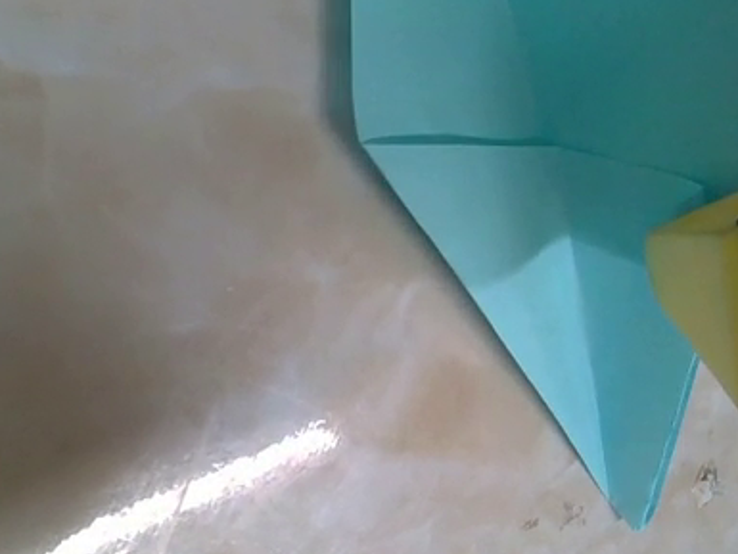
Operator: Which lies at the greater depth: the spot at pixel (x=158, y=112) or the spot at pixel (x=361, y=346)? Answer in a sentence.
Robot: Between the spot at pixel (x=158, y=112) and the spot at pixel (x=361, y=346), the greater distance from the camera belongs to the spot at pixel (x=361, y=346).
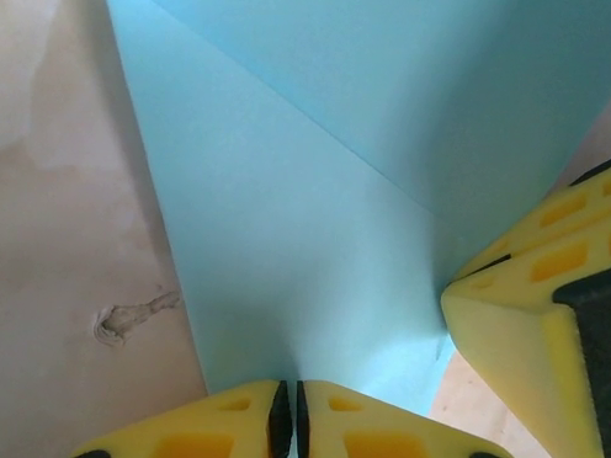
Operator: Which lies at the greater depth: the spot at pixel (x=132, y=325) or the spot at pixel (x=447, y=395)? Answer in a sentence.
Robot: Between the spot at pixel (x=132, y=325) and the spot at pixel (x=447, y=395), the greater distance from the camera belongs to the spot at pixel (x=447, y=395).
